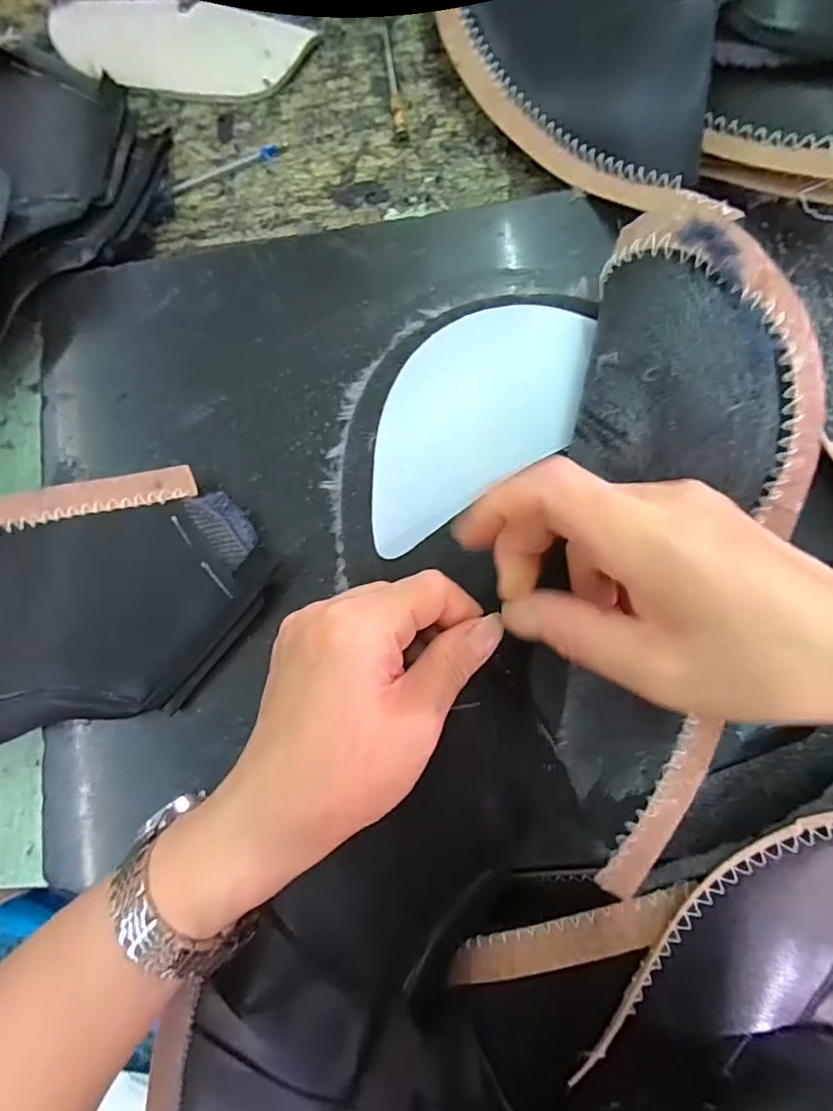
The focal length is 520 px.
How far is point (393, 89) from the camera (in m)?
0.293
